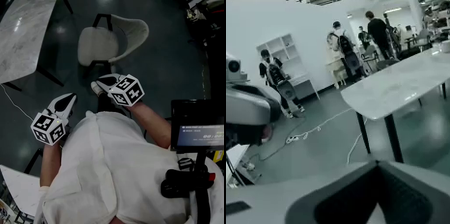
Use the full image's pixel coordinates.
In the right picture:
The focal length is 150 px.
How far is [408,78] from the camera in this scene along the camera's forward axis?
764 mm

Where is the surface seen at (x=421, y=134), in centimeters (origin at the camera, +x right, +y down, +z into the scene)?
(79.0, 24.5, 125.3)

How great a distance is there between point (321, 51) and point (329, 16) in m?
1.05

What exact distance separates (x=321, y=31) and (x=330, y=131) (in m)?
2.83

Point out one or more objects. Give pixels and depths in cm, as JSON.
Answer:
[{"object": "table", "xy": [417, 78], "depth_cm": 70.5}]

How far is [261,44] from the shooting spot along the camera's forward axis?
334.0 cm

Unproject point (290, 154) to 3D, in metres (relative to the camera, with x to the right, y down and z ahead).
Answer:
(-0.672, 0.596, 2.077)

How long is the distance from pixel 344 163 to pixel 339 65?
8.920ft

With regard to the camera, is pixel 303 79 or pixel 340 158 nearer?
pixel 340 158

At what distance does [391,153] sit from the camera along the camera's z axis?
127.9cm

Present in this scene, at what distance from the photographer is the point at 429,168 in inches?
37.38

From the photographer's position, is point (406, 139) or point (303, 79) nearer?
point (406, 139)

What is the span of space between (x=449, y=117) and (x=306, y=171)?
5.416 feet

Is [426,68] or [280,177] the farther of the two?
[280,177]

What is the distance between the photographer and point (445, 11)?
212.9cm

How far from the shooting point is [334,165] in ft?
4.99

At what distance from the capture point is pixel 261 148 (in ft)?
8.77

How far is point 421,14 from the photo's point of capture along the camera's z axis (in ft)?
9.39
